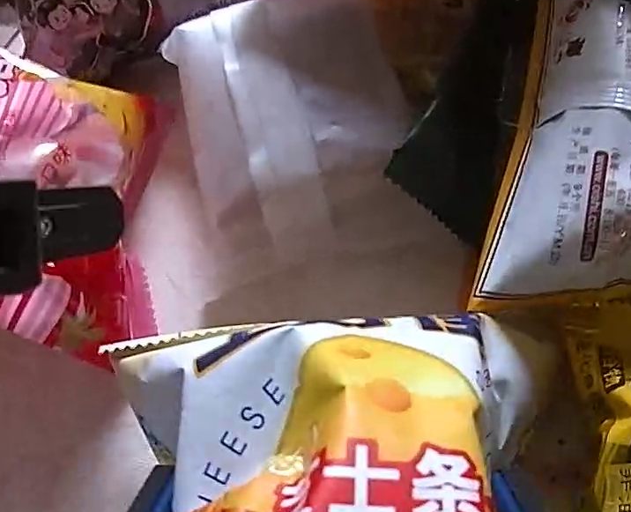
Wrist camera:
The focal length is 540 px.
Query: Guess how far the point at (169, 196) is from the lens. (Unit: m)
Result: about 0.159 meters
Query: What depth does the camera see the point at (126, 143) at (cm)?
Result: about 13.7 centimeters
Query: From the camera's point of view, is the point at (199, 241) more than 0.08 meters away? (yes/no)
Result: yes
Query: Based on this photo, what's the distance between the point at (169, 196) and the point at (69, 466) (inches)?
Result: about 3.3 inches
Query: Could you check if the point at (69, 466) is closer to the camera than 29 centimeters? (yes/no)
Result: yes
